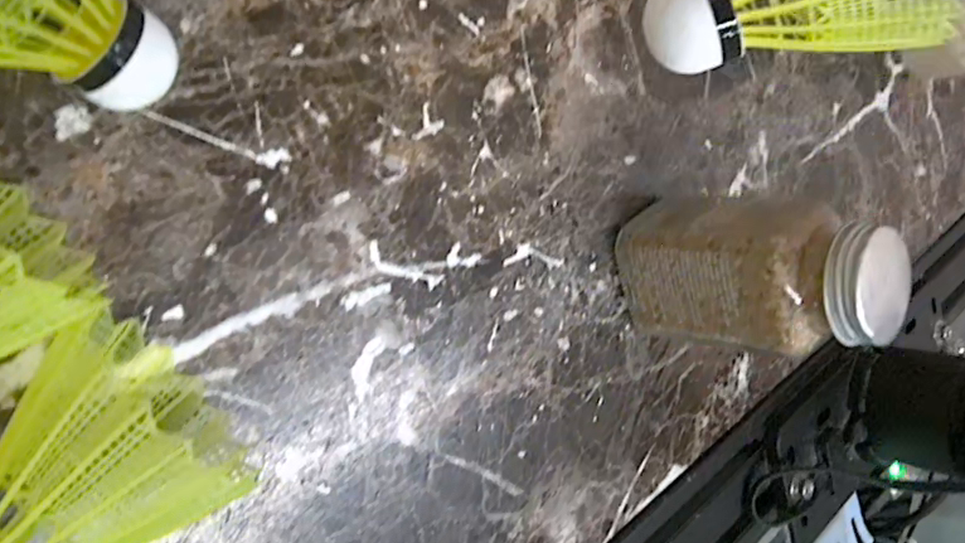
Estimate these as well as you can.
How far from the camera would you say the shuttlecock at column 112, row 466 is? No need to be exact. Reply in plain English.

The shuttlecock at column 112, row 466 is at a depth of 19cm.

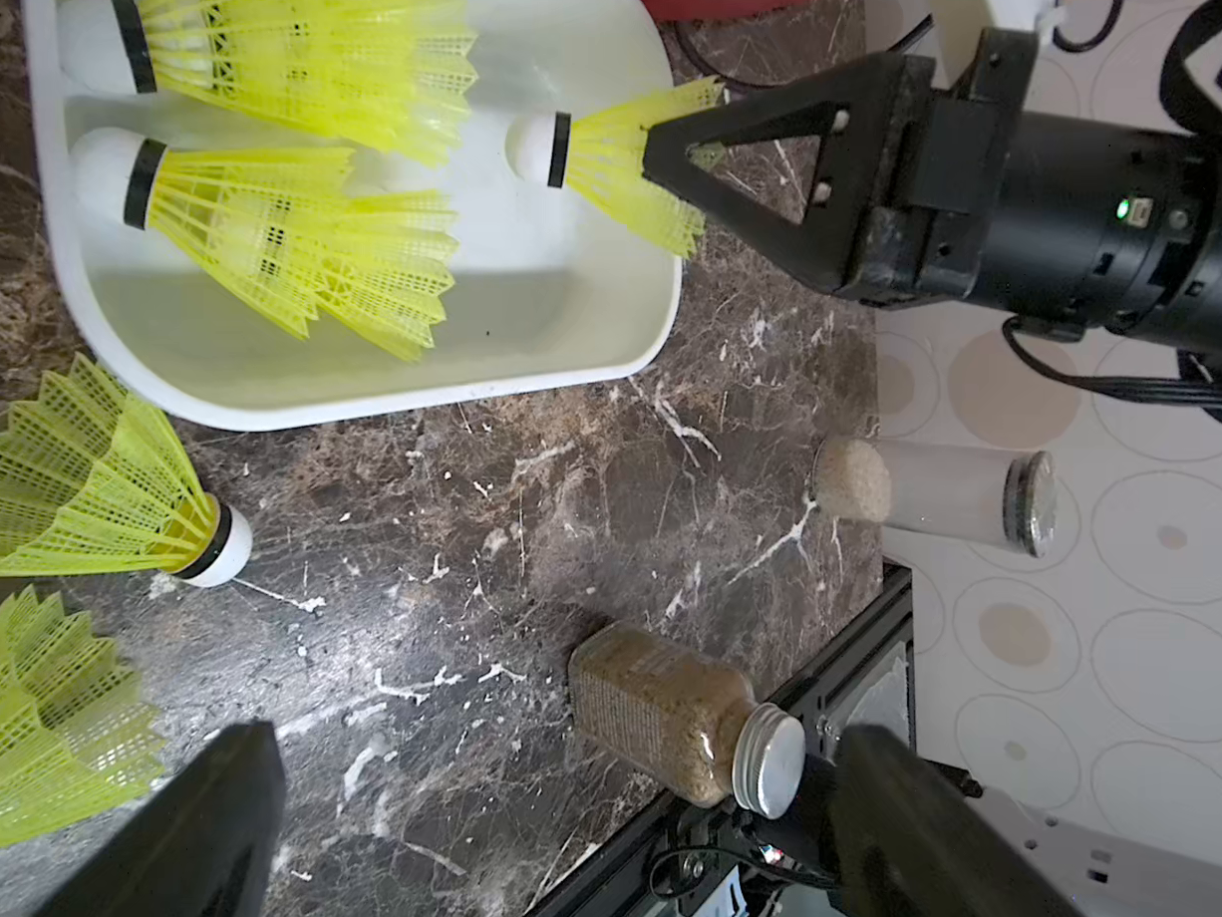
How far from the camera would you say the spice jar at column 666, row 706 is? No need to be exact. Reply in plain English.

The spice jar at column 666, row 706 is at a depth of 32cm.

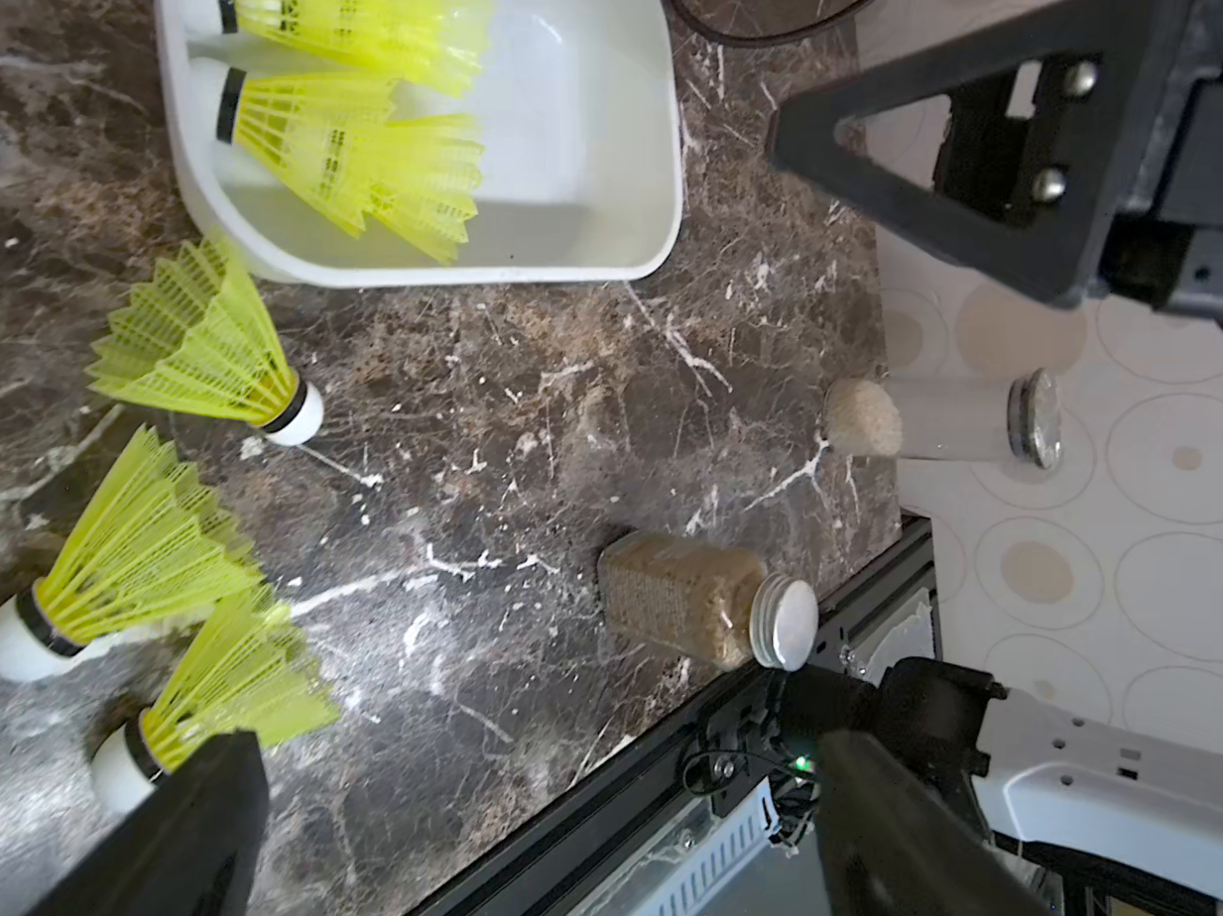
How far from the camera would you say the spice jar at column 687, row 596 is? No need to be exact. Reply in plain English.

The spice jar at column 687, row 596 is at a depth of 35cm.

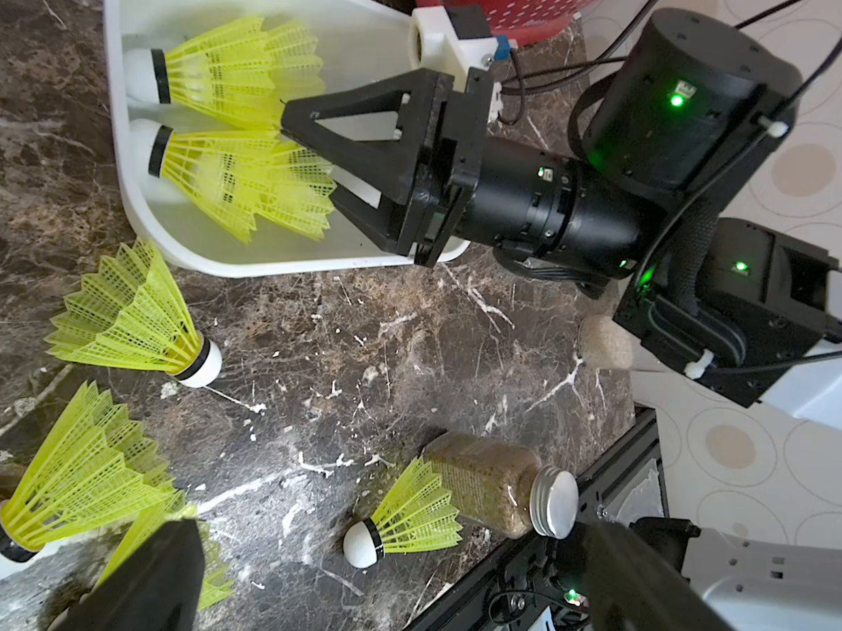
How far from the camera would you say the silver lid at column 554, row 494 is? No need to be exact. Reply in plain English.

The silver lid at column 554, row 494 is at a depth of 31cm.

